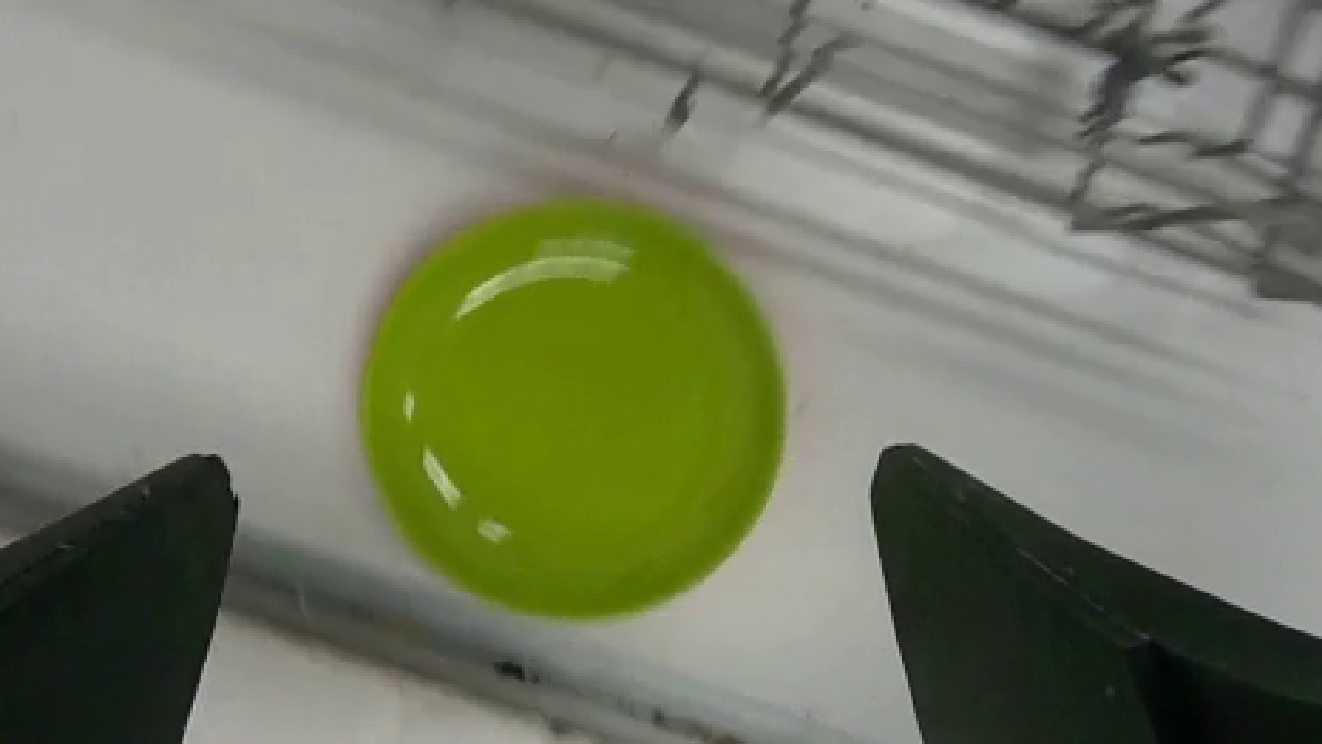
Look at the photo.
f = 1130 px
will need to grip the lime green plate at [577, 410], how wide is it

15.7 centimeters

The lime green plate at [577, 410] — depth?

41.9 centimeters

